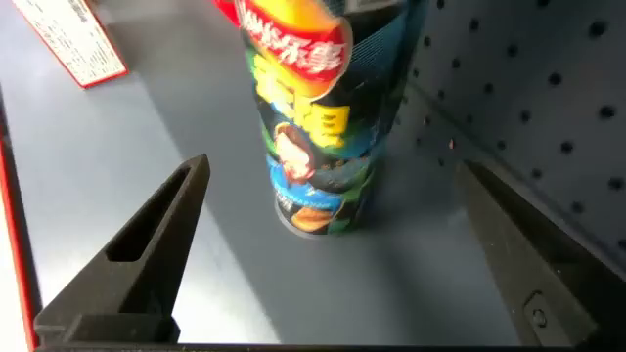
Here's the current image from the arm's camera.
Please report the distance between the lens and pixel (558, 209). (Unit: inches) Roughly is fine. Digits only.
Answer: 7
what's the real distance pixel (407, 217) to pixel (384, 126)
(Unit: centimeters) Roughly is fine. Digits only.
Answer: 13
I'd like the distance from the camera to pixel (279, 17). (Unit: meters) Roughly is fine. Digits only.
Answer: 0.10
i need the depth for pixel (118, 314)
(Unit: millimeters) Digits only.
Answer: 62
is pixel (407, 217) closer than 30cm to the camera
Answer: yes
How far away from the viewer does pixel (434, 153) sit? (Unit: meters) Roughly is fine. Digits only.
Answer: 0.26
